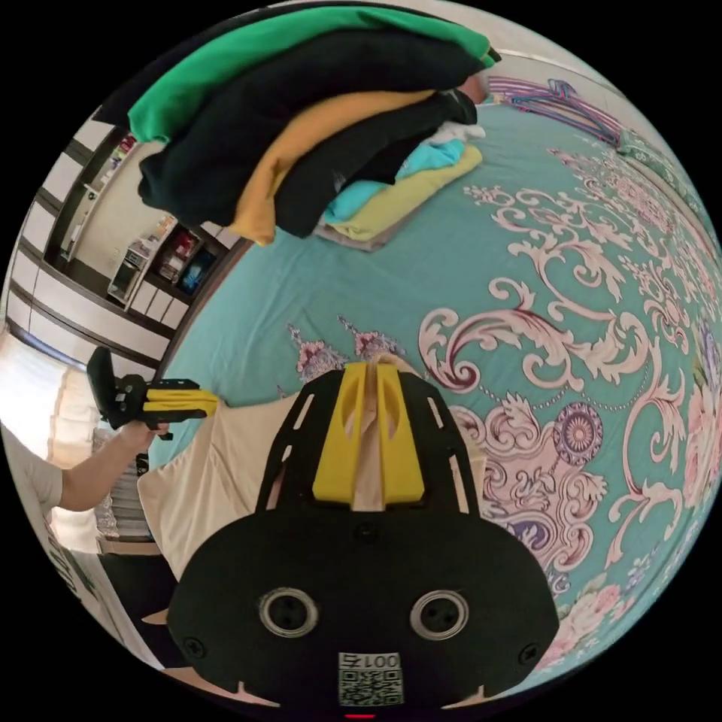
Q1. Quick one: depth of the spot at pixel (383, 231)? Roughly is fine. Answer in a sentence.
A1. The camera is separated from the spot at pixel (383, 231) by 10 inches.

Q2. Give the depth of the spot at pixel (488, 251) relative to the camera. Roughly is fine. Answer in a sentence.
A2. The estimated depth of the spot at pixel (488, 251) from the camera is 8 inches.

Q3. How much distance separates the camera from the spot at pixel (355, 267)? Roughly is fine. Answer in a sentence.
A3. Relative to the camera, the spot at pixel (355, 267) sits at a depth of 11 inches.

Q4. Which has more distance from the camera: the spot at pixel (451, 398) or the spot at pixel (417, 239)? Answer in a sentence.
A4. Looking at the spot at pixel (417, 239) and the spot at pixel (451, 398), the one further back is the spot at pixel (417, 239).

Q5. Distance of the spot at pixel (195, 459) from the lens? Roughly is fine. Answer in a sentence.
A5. The spot at pixel (195, 459) appears at a camera distance of 12 inches.

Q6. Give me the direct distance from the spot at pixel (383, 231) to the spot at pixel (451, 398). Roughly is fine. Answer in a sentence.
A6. The 3D distance between the spot at pixel (383, 231) and the spot at pixel (451, 398) comes to 9 inches.

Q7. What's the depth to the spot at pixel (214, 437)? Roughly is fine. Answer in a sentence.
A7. The distance between the lens and the spot at pixel (214, 437) is 11 inches.

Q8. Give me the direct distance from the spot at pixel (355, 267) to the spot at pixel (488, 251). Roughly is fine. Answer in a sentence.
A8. The segment joining the spot at pixel (355, 267) and the spot at pixel (488, 251) has a length of 7 inches.

